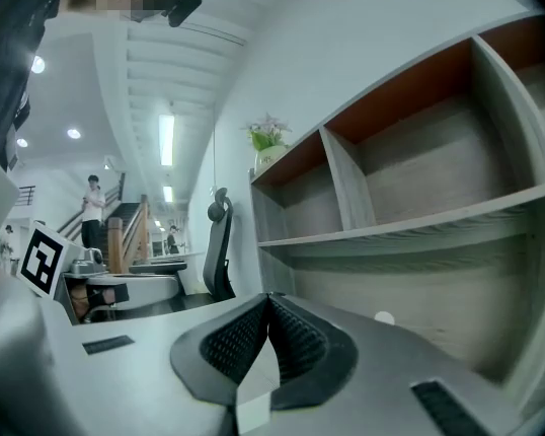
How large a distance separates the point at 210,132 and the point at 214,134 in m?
0.316

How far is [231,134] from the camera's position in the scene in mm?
1134

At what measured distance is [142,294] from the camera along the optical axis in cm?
12.6

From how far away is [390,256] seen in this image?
0.902 ft

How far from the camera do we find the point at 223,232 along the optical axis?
0.795 meters

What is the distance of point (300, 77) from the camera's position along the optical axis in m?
0.479

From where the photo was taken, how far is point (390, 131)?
25.9 cm

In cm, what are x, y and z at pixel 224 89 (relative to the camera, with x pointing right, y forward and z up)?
(-54.6, 139.0, 146.1)

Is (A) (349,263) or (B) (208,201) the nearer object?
(A) (349,263)

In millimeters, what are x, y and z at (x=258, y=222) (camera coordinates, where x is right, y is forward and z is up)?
(-45, 501, -15)

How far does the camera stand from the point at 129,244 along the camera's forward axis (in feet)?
6.428

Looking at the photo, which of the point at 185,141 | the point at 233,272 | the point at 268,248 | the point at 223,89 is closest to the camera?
the point at 268,248

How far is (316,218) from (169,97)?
7.801 feet

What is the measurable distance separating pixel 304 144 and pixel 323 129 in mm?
67

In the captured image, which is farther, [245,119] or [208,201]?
[208,201]

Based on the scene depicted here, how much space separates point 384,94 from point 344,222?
9.03 inches

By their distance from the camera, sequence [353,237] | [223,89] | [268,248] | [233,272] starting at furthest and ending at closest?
1. [223,89]
2. [233,272]
3. [268,248]
4. [353,237]

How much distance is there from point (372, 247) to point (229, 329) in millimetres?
341

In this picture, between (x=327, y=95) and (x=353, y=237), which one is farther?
(x=327, y=95)

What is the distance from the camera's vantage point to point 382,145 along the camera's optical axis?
0.280m

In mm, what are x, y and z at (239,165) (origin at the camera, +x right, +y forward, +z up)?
(-219, 973, 347)

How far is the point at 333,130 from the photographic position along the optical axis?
274mm

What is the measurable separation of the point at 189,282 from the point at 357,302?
4.097 feet
